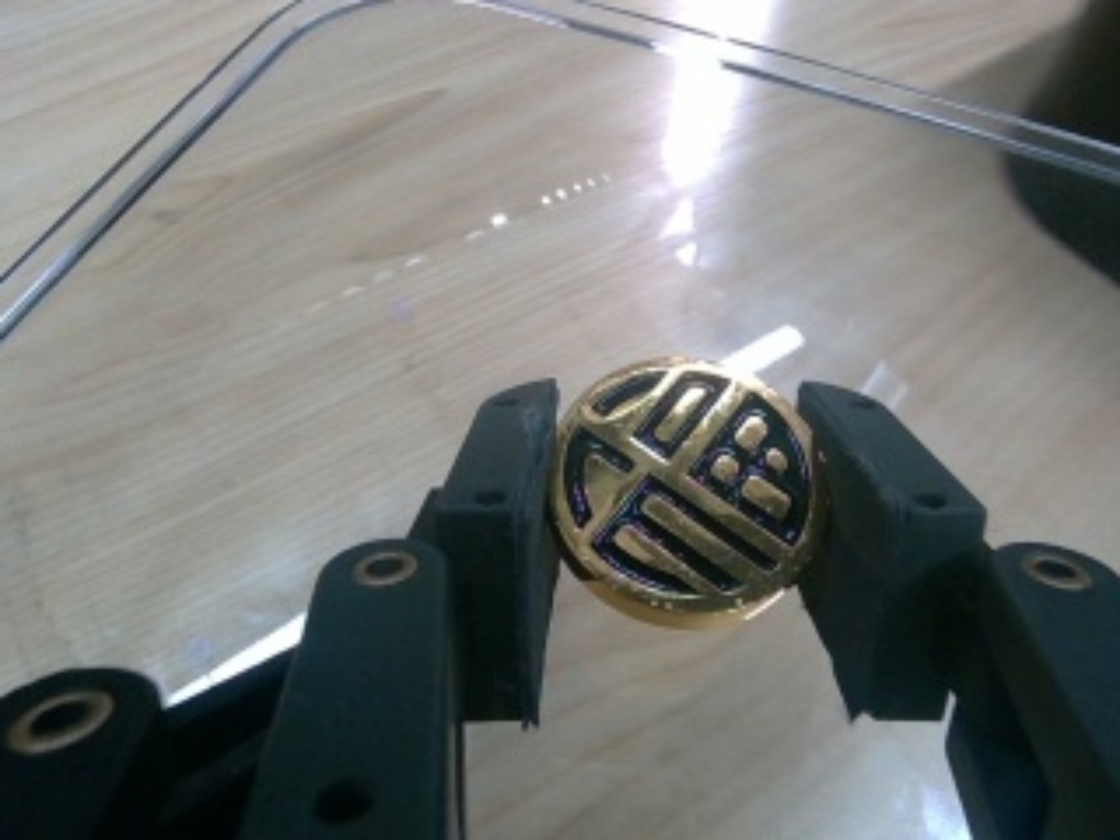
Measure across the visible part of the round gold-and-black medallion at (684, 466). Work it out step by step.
True size ≈ 3.3 cm
Endpoints: (679, 358), (692, 617)
Size in pixels = √((692 - 679)² + (617 - 358)²) = 259 px
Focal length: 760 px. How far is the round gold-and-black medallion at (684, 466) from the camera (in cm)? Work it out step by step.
Depth = focal length · true size / size in pixels = 760 · 3.3 / 259 = 9.7 cm
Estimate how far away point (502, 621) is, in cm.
7.6
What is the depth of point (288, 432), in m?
0.181
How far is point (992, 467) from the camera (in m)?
0.182
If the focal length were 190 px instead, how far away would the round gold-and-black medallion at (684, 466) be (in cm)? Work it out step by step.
Depth = focal length · true size / size in pixels = 190 · 3.3 / 259 = 2.4 cm
